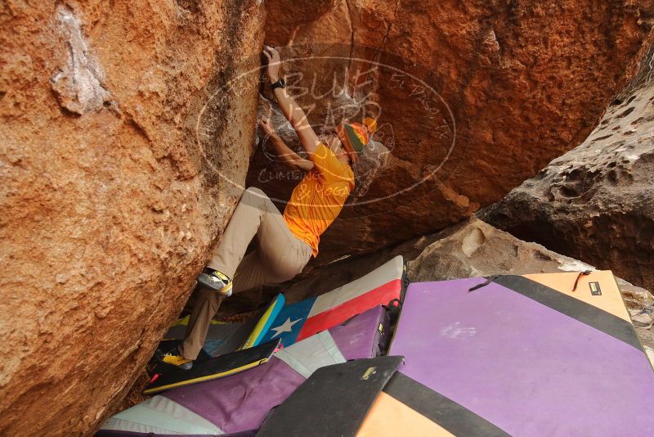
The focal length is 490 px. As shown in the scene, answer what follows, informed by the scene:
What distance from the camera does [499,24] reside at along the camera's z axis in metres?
2.71

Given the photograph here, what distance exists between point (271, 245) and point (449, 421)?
1370 millimetres

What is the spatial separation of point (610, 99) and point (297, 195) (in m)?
2.07

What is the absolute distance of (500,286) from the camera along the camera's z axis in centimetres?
273

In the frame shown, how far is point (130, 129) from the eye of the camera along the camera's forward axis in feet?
5.58

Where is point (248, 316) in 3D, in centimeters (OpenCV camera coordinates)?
(-73, 91, 455)

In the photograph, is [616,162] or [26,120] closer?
[26,120]

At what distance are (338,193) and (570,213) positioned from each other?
6.46ft

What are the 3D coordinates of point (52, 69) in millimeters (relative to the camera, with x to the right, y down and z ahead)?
(-801, -436, 1420)

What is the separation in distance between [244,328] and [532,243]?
2.20m

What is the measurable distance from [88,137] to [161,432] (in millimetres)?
1382

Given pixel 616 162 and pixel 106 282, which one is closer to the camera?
pixel 106 282

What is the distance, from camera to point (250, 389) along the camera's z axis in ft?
7.82

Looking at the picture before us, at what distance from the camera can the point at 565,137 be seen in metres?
3.22

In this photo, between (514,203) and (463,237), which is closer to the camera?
(463,237)

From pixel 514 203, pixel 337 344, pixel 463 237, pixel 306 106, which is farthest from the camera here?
pixel 514 203

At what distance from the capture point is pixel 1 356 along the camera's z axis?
1.34 metres

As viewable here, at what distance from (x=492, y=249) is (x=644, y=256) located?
3.56 feet

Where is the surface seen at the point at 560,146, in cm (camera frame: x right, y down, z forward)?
(158, -48, 329)

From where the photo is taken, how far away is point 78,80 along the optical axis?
1.50 m

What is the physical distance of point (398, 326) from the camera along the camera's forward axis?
2.65 meters

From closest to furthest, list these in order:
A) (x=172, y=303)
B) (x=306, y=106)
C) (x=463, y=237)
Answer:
(x=172, y=303) → (x=306, y=106) → (x=463, y=237)

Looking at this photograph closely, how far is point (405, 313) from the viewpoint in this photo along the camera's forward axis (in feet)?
9.05
